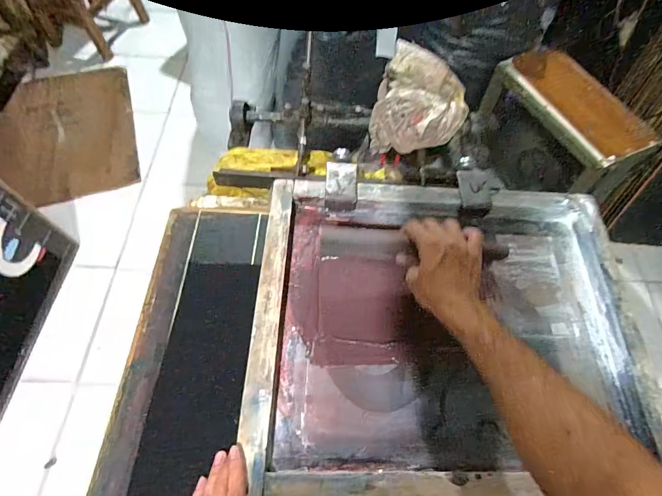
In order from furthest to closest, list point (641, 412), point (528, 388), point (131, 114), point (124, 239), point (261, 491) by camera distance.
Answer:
1. point (131, 114)
2. point (124, 239)
3. point (641, 412)
4. point (261, 491)
5. point (528, 388)

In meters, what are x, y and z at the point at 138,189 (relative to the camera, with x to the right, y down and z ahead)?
(-0.793, -0.242, 1.663)

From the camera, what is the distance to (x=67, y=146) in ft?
5.93

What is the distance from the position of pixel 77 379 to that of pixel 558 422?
1.47m

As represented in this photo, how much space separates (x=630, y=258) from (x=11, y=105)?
2.69 metres

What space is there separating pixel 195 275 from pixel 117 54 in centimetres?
198.2

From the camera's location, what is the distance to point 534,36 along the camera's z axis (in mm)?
1219

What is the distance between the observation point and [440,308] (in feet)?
1.38

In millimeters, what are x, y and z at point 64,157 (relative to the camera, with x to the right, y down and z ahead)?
(-1165, -399, 1784)

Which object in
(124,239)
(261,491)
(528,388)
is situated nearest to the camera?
(528,388)

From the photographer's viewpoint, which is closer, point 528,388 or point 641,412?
point 528,388

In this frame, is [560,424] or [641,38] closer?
[560,424]

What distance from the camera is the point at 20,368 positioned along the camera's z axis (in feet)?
4.33

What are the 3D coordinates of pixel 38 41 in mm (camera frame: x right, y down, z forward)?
(-1384, -986, 1944)

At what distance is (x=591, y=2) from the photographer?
1.31m

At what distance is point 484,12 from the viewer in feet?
3.69

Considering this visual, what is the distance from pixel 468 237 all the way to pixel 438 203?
18.5 cm

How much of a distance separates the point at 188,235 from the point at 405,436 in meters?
0.45

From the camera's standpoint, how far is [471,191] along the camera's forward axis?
65.2 centimetres

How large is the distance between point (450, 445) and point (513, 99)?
4.024ft

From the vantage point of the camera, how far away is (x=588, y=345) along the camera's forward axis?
0.56 metres

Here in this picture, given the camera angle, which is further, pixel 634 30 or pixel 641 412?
pixel 634 30

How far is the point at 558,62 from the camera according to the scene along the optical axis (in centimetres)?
116.8
